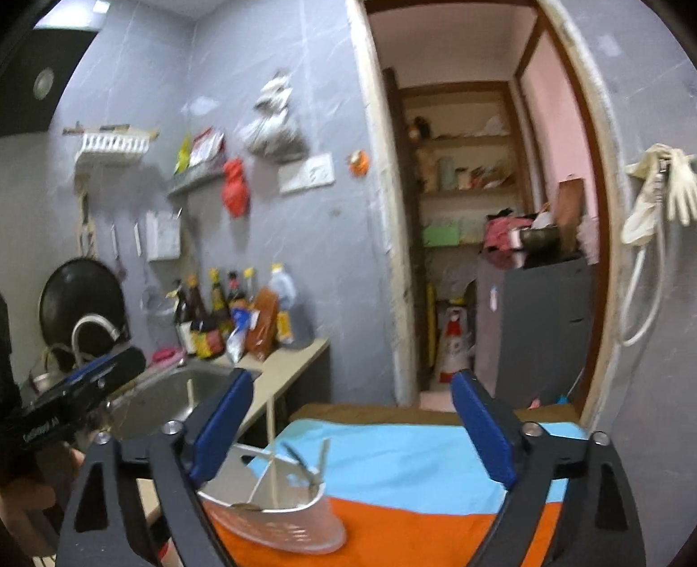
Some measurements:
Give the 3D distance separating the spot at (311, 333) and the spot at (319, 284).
6.6 inches

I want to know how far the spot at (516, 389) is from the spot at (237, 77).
68.9 inches

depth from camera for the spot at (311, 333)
34.2 inches

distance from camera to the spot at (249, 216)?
33.7 inches

